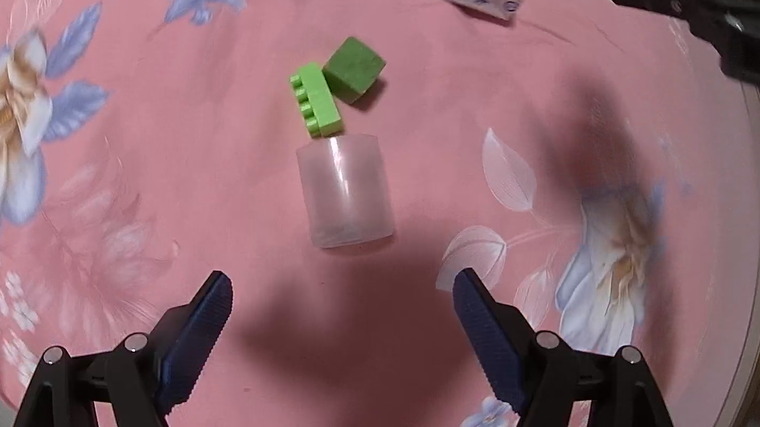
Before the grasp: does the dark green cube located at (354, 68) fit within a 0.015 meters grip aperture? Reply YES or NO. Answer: NO.
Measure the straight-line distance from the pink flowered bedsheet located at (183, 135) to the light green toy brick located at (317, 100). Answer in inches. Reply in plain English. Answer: Straight-line distance, the pink flowered bedsheet located at (183, 135) to the light green toy brick located at (317, 100): 3.5 inches.
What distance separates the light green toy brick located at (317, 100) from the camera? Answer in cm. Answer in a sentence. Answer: The camera is separated from the light green toy brick located at (317, 100) by 19.0 centimeters.
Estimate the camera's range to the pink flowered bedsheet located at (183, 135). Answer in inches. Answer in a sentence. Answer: The distance from the camera to the pink flowered bedsheet located at (183, 135) is 7.3 inches.
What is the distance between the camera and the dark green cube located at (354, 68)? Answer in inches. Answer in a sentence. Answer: Relative to the camera, the dark green cube located at (354, 68) sits at a depth of 7.4 inches.
